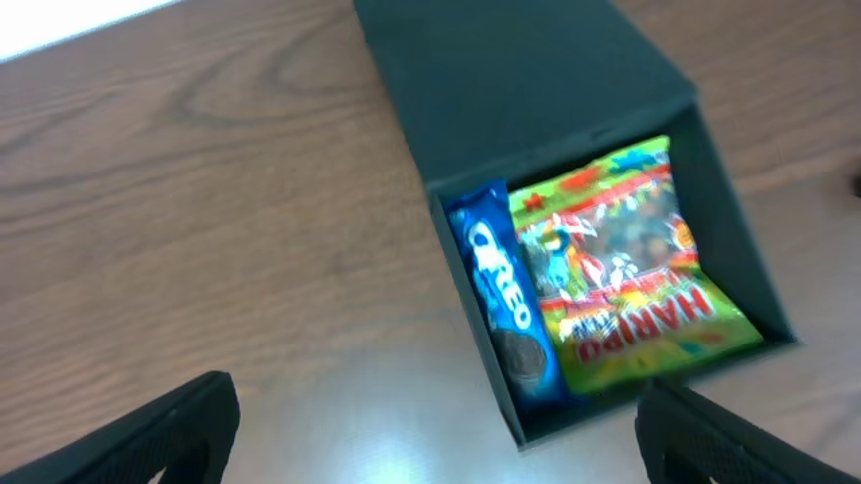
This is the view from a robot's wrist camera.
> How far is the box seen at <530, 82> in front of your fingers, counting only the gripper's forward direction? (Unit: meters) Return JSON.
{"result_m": 0.27}
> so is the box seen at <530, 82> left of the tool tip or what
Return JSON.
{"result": false}
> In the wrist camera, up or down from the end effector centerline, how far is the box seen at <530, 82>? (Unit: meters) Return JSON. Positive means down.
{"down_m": -0.04}
